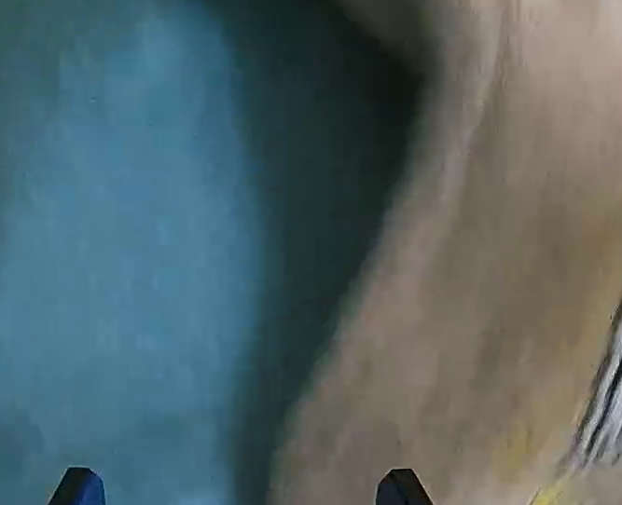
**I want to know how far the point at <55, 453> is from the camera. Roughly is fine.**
0.14 m

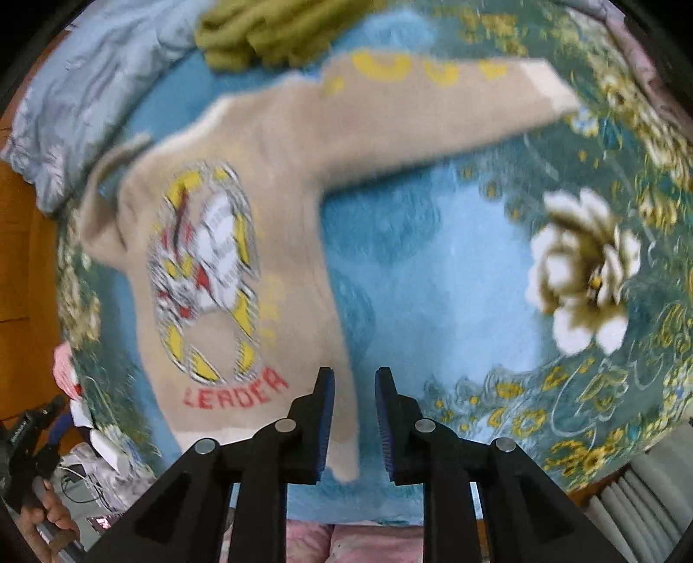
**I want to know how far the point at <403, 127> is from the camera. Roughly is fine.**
0.21 m

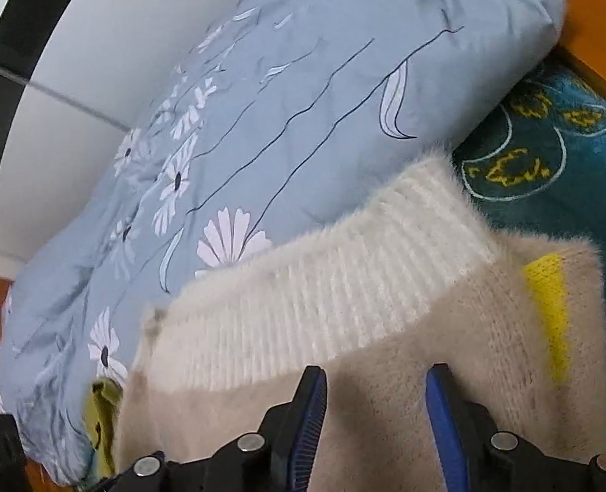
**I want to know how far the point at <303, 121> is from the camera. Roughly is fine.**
0.37 m

